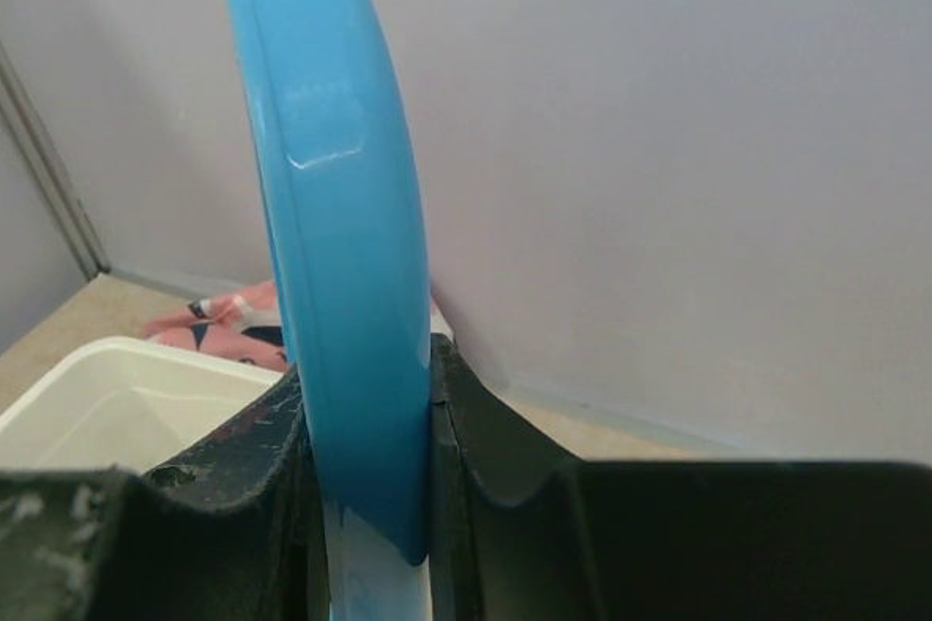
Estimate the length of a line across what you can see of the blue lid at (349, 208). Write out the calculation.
Physical size ≈ 2.0 cm
Edge pixels: (267, 224), (419, 196)
Size in pixels = √((419 - 267)² + (224 - 196)²) = 155 px
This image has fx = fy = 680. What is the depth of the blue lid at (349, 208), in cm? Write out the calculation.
Distance from the camera = focal length · physical size / size in pixels = 680 · 2.0 / 155 = 8.8 cm
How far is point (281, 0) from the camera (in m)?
0.088
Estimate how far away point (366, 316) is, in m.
0.088
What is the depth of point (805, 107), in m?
0.438
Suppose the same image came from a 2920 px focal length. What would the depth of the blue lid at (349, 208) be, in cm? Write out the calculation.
Distance from the camera = focal length · physical size / size in pixels = 2920 · 2.0 / 155 = 37.7 cm
